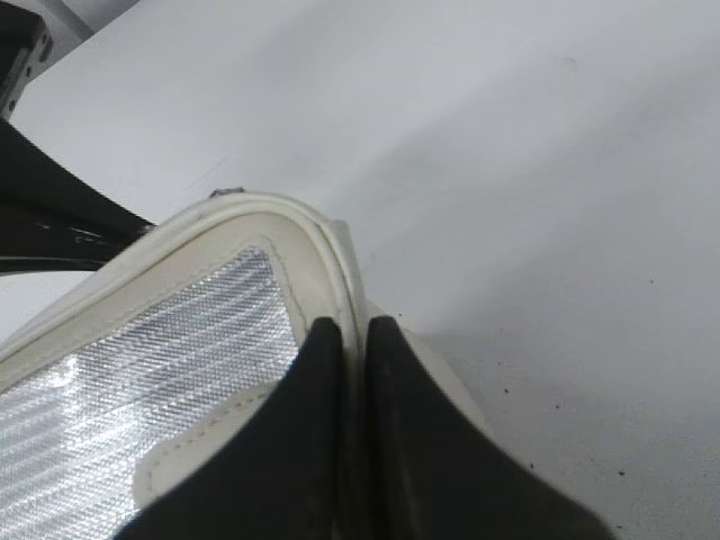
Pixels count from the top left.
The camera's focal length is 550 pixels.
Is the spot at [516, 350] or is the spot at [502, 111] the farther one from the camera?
The spot at [502, 111]
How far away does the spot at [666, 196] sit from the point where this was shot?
23.2 centimeters
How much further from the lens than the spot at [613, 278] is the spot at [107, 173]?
18.8 centimeters
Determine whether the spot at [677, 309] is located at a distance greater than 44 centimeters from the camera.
No
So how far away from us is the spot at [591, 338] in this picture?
21.9 centimeters
